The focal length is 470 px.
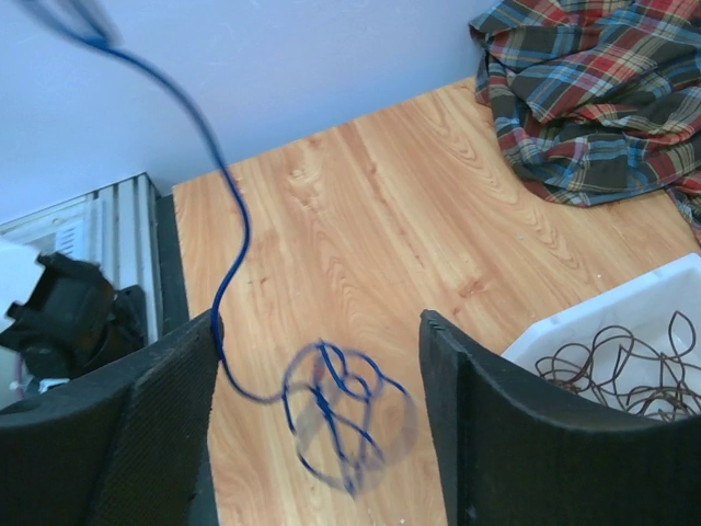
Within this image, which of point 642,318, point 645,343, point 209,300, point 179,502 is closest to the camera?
point 179,502

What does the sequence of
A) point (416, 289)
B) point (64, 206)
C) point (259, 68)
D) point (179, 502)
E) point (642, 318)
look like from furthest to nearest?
point (64, 206), point (259, 68), point (416, 289), point (642, 318), point (179, 502)

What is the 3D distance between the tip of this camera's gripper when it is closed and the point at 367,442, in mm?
282

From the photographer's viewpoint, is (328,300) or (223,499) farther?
(328,300)

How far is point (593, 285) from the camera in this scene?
17.63 inches

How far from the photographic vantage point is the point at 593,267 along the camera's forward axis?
458 millimetres

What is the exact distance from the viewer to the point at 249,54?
0.60 m

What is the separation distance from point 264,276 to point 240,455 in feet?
0.63

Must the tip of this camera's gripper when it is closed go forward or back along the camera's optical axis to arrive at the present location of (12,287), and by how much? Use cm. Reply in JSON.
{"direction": "forward", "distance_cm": 19.0}

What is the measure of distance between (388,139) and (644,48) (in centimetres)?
30.9

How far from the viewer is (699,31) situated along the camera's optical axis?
0.53m

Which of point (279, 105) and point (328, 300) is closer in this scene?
point (328, 300)

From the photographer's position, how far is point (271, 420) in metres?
0.42

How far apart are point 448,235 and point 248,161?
0.999ft

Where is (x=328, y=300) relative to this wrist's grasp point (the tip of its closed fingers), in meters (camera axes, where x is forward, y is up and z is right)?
(0.340, -0.020, -0.014)

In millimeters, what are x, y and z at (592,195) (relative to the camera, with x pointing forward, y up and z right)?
(496, 71, 253)

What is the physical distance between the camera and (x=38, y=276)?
0.36 metres

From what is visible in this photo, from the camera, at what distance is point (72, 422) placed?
65 mm

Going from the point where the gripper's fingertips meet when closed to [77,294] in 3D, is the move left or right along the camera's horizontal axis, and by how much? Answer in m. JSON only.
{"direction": "left", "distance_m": 0.213}

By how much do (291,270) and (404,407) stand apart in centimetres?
19.7

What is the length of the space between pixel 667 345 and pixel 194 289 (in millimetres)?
464

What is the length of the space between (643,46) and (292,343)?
0.52 m

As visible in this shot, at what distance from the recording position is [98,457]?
0.233ft

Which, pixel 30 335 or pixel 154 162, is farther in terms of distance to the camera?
pixel 154 162

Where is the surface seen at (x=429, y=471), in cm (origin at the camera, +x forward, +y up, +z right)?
(37.5, -16.6, 6.3)

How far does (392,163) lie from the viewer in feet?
1.96

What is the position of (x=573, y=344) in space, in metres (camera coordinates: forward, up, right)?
(0.376, -0.065, 0.177)
